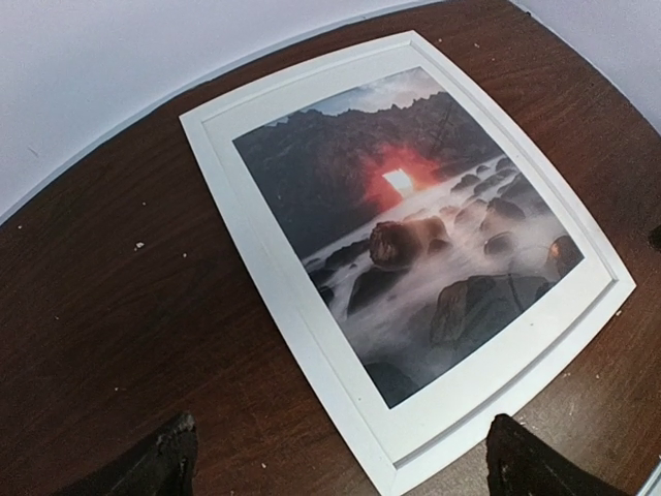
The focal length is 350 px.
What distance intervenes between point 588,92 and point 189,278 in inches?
24.03

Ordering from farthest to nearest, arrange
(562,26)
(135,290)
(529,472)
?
(562,26) → (135,290) → (529,472)

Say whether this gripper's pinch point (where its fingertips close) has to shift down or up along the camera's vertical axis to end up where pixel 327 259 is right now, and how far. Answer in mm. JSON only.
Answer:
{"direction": "up", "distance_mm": 52}

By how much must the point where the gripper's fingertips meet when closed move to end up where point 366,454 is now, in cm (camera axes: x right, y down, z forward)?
(2.0, 10.2, 15.2)

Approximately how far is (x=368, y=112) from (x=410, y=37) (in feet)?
0.563

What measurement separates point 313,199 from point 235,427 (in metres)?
0.213

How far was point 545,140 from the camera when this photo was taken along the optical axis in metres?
0.365

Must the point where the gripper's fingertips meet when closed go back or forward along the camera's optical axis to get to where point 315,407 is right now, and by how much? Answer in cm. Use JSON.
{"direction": "forward", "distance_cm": 16.9}

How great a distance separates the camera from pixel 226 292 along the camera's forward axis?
294 mm

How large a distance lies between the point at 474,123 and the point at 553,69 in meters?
0.235

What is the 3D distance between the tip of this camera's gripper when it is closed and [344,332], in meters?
0.186

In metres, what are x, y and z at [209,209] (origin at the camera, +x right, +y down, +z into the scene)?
(-0.128, -0.048, 0.324)

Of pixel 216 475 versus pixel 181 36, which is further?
pixel 181 36

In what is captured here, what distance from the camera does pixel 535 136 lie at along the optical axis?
365mm

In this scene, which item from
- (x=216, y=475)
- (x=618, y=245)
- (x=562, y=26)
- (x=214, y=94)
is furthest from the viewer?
(x=562, y=26)

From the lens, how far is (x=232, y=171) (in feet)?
1.092

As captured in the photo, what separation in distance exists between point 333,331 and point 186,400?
0.462 ft

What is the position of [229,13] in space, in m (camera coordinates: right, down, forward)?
(-0.138, -0.308, 0.350)

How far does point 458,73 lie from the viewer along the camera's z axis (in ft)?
1.278

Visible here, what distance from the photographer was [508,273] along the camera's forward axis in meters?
0.300

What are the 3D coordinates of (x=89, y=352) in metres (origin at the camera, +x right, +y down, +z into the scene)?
(-0.243, 0.092, 0.270)

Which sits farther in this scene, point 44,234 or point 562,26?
point 562,26

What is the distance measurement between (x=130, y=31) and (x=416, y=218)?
38.5cm

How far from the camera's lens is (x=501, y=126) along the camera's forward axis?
1.184 feet

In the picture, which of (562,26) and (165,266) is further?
(562,26)

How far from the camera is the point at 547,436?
0.816 ft

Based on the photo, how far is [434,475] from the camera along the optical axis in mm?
240
